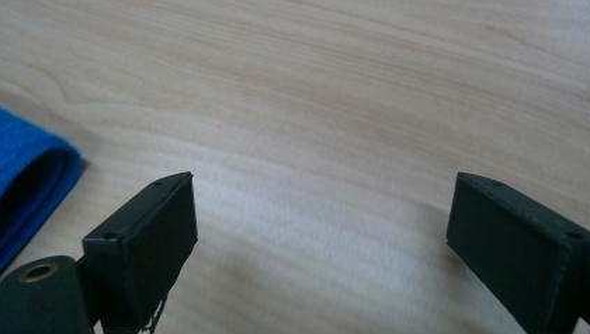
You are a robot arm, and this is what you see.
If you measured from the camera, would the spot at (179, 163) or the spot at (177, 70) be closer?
the spot at (179, 163)
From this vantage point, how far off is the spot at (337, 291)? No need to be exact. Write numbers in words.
ten centimetres
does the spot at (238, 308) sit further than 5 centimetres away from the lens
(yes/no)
yes
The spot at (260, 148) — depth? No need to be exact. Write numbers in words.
thirteen centimetres
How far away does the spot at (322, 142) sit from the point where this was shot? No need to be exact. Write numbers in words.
thirteen centimetres
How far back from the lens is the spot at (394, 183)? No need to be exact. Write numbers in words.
twelve centimetres
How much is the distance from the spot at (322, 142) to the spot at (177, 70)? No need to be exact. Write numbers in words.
nine centimetres
